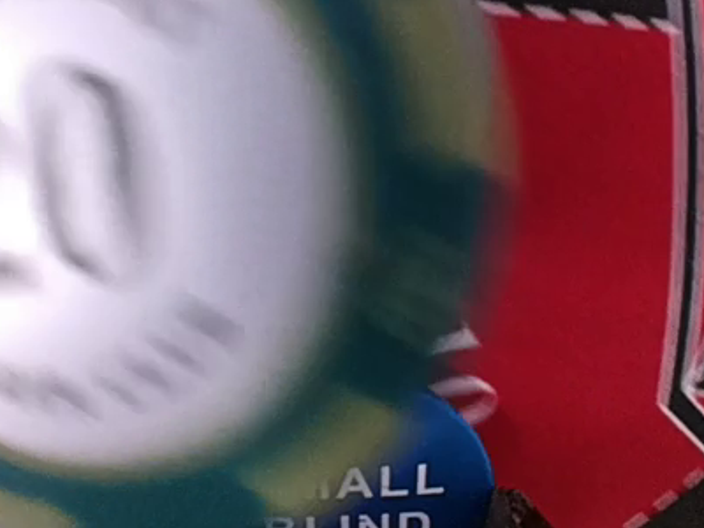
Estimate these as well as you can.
Say the depth of the spot at column 683, row 437. Round it. Approximately 10 centimetres
Please report the distance between the lens and the spot at column 541, row 314. Round it. Approximately 10 centimetres
Say how far the spot at column 483, row 58 is from the spot at column 683, row 437. Round it. Approximately 8 centimetres
In this photo, does the spot at column 483, row 58 lie less than 4 centimetres from the point the shot was taken from? No
How much distance lies between the spot at column 541, row 314 and the spot at column 602, row 95, point to point? Round it. Approximately 4 centimetres
From where this photo was taken, how far away is the spot at column 602, row 95? Round it. Approximately 9 centimetres
Quick sanity check: the spot at column 507, row 236 more than 4.8 centimetres out from the camera? Yes
How much distance separates the camera from the spot at column 384, row 506? Round it. Approximately 9 centimetres
